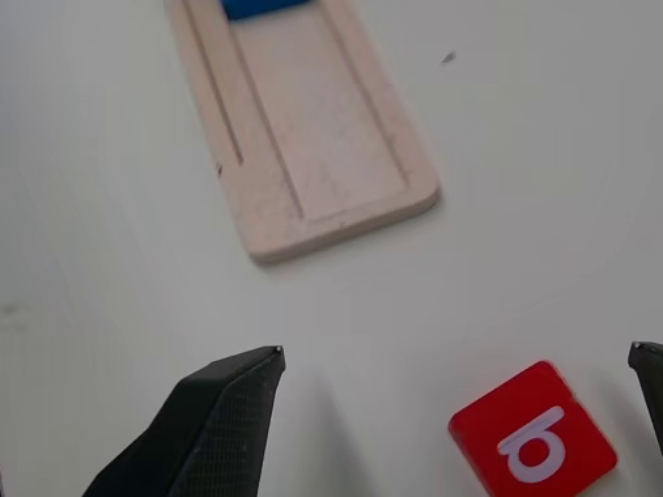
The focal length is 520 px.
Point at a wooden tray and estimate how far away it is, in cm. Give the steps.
Position in the image: (323, 162)
Endpoints: (206, 136), (383, 77)
Span in the image = sqrt((383 - 206)^2 + (136 - 77)^2) = 187 px
Actual span ≈ 5.8 cm
Distance from the camera = focal length * actual span / span in the image = 520 * 5.8 / 187 = 16.1 cm
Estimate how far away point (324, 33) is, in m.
0.168
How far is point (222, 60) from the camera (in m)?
0.160
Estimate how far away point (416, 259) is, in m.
0.145
